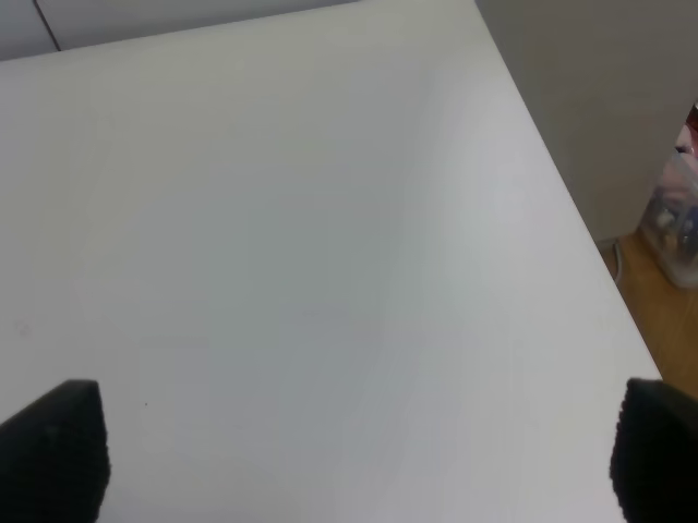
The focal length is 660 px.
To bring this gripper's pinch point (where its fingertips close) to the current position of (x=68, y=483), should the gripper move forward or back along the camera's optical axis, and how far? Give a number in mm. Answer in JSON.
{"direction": "back", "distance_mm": 27}

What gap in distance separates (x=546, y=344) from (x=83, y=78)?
17.94 inches

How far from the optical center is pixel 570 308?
419 millimetres

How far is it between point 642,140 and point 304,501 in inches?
38.68

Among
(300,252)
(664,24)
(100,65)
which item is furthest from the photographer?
(664,24)

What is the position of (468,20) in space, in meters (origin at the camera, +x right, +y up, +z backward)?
(0.110, 0.228, -0.628)

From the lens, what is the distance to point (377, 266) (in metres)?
0.45

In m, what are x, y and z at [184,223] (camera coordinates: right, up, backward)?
(-0.120, 0.028, -0.480)

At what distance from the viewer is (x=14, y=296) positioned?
44.4cm

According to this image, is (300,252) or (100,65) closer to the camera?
(300,252)

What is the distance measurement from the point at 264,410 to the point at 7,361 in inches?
6.54

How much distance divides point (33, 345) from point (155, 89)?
0.26 m

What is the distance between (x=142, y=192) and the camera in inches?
19.75

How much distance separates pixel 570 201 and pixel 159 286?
0.961 ft

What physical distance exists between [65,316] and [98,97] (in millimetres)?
231

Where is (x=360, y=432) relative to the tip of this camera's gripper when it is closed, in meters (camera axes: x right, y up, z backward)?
(0.003, -0.065, -0.253)

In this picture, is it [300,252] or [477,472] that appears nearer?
[477,472]

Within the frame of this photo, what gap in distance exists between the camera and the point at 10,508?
0.08 m

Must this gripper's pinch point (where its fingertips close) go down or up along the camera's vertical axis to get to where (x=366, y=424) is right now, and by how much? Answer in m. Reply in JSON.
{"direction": "down", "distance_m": 0.062}

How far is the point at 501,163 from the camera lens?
0.51 m

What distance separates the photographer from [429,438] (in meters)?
0.37

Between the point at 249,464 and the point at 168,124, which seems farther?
the point at 168,124

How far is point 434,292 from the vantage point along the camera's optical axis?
432 millimetres

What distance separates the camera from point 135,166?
520 mm

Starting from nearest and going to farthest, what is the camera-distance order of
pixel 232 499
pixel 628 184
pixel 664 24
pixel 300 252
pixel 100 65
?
pixel 232 499, pixel 300 252, pixel 100 65, pixel 664 24, pixel 628 184

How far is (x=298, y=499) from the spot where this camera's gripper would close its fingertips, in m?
0.25

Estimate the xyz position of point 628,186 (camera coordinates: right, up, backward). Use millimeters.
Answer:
(507, 138, -1225)
